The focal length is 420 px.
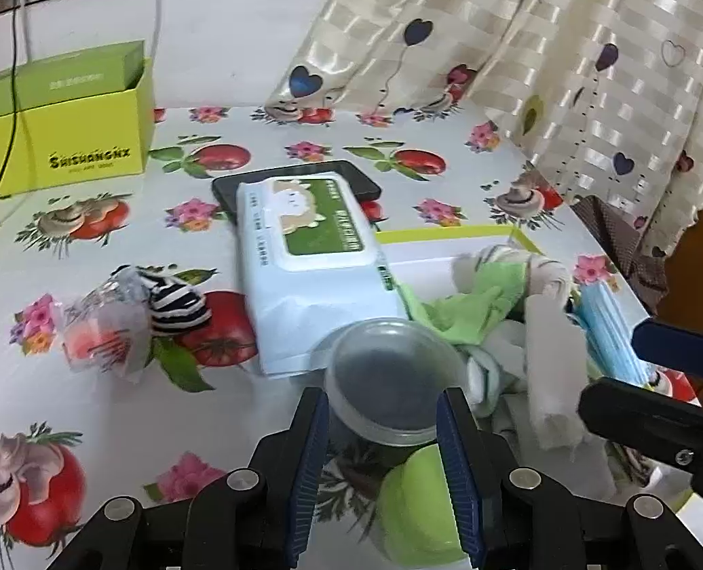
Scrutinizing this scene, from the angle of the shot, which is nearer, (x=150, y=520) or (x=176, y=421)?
(x=150, y=520)

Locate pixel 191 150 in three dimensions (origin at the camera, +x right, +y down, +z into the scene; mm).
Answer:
(-190, -158, 449)

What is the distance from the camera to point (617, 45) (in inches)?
21.65

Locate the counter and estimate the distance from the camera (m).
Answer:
(43,416), 0.194 m

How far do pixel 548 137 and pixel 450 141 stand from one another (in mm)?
189

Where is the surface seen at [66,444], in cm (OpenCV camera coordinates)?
(-16.7, 9.0, 18.7)

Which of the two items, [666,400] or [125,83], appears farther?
[125,83]

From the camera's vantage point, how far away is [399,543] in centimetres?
15.6

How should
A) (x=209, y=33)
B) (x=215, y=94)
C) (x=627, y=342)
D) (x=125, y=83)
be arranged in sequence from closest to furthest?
(x=627, y=342)
(x=125, y=83)
(x=209, y=33)
(x=215, y=94)

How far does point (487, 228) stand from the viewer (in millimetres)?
358

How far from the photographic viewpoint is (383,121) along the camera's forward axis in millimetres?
600

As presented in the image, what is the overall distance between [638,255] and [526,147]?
0.908ft

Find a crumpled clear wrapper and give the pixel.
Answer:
[107,324]

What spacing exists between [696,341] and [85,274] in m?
0.39

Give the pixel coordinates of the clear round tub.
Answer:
[392,379]

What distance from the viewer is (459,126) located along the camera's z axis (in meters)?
0.56

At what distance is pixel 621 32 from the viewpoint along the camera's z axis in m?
0.53

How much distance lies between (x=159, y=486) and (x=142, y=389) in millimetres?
64

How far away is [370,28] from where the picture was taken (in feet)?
1.57

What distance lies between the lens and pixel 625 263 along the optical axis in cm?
60.2
